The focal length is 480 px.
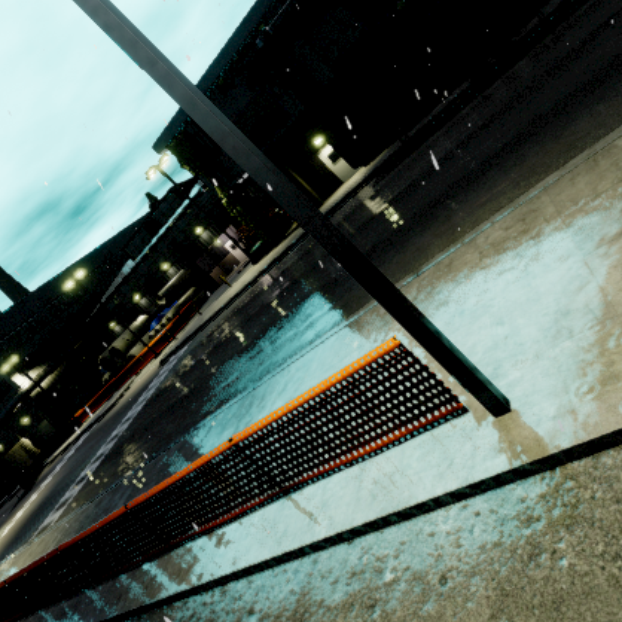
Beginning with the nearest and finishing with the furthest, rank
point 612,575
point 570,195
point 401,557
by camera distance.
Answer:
point 612,575 → point 401,557 → point 570,195

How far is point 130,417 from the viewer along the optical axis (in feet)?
88.7

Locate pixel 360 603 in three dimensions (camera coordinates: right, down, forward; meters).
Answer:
(0.42, 2.68, 4.83)

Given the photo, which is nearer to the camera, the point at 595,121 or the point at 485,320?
the point at 485,320

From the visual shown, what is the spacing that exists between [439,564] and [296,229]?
89.2ft

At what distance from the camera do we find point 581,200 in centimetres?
684

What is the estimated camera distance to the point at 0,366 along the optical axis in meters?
47.3

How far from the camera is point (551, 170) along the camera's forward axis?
8944mm

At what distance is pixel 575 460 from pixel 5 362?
183 feet

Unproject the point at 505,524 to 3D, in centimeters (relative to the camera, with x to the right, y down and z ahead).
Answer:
(154, 171, 432)

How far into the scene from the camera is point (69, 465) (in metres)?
32.7

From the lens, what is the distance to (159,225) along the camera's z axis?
4836 centimetres

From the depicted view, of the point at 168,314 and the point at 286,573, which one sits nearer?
the point at 286,573

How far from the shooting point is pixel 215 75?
26.3 metres

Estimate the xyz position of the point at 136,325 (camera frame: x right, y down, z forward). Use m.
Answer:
(-18.23, 1.30, 47.67)

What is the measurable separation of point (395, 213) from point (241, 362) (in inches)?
276

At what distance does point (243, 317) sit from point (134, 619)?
1549 cm

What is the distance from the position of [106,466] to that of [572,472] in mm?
21073

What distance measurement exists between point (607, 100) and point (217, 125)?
8.62 meters

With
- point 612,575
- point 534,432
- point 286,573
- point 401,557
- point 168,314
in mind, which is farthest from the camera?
point 168,314

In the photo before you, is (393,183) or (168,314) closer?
(393,183)

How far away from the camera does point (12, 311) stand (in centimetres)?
5123

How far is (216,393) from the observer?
15.6m
